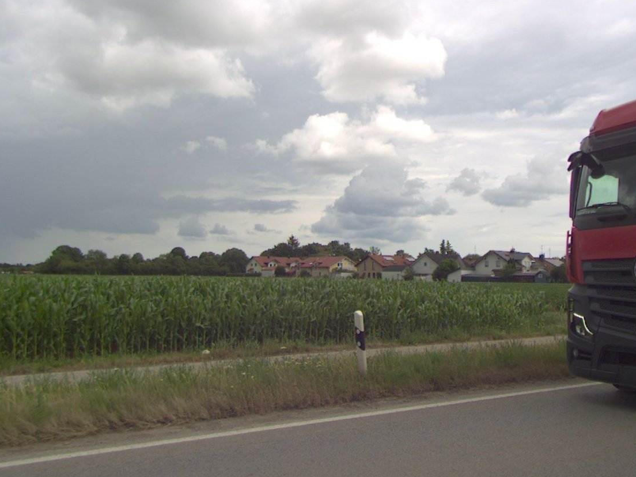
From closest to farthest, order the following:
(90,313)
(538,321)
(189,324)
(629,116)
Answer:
(629,116) < (90,313) < (189,324) < (538,321)

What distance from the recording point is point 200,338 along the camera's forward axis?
1448cm

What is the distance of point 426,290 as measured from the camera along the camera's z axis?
768 inches

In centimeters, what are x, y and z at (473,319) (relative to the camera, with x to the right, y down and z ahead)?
(481, 242, 1744)

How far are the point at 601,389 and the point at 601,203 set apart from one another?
236 cm

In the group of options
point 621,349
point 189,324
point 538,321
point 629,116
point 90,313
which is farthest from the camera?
point 538,321

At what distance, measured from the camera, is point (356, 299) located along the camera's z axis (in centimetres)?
1530

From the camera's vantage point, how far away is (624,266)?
7009 mm

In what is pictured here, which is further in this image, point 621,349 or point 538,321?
point 538,321

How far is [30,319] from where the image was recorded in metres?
11.4

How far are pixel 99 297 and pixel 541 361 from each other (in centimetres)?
885

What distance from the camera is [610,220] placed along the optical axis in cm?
723

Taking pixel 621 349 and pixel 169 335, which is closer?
pixel 621 349

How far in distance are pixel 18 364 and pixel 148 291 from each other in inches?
143

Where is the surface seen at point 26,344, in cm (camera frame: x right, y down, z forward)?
(-592, 208, 1150)

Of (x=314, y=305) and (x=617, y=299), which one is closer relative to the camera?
(x=617, y=299)

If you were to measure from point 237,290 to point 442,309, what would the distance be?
6853 millimetres

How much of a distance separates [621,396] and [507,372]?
157cm

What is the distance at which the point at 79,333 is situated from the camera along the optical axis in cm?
1245

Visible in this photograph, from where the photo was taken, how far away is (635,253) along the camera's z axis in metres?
6.86

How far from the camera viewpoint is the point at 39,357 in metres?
10.5

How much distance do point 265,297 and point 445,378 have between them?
23.8 ft

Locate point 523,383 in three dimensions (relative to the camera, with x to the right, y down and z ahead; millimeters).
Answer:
(2853, 1938, 7745)
